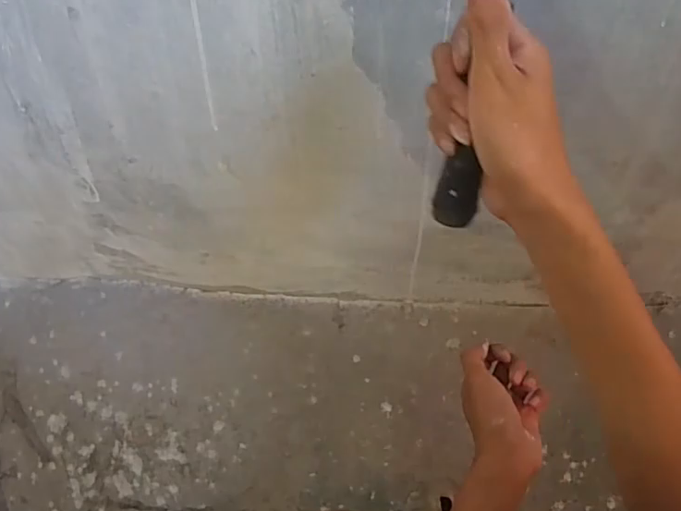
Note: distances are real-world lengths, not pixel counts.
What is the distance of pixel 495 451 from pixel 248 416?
0.335 metres

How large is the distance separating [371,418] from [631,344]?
16.00 inches

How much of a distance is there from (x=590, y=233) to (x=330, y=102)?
247 mm

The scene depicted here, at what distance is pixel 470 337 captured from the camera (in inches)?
26.86

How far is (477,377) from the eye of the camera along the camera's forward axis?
0.455 m

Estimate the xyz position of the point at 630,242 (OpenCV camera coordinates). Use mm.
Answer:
(315, -10, 567)

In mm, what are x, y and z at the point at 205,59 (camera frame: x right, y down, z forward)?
(-109, -150, 419)

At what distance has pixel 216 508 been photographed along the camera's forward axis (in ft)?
1.991

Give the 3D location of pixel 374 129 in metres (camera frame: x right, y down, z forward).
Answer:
(0.027, -0.105, 0.470)

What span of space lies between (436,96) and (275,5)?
15.0cm

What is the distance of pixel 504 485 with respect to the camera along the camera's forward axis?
0.399 m

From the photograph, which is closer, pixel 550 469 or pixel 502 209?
pixel 502 209

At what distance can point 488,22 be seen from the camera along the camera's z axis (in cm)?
25.5

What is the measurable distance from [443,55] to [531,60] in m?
0.050

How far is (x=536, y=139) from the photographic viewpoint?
0.882 ft

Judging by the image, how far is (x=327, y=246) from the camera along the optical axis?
628 millimetres

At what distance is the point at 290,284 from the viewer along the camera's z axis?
70.1 centimetres

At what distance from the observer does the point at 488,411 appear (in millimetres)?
425

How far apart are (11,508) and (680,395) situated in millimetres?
742
